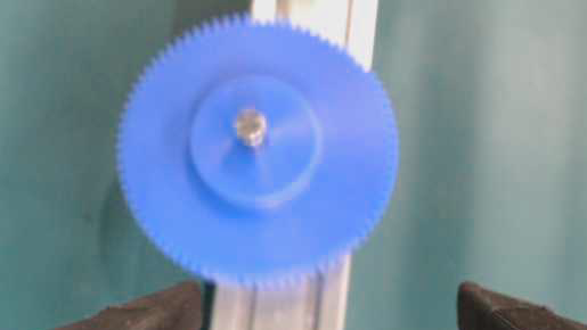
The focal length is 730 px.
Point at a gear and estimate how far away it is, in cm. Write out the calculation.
Position in the image: (257, 150)
Opposite edges: (131, 92), (380, 216)
Apparent span = √((380 − 131)² + (216 − 92)²) = 278 px
Physical span ≈ 11.7 cm
Depth = focal length × physical span ÷ apparent span = 730 × 11.7 ÷ 278 = 30.7 cm
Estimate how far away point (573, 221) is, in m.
0.37
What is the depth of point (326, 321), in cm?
32.8
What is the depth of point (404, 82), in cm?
38.3
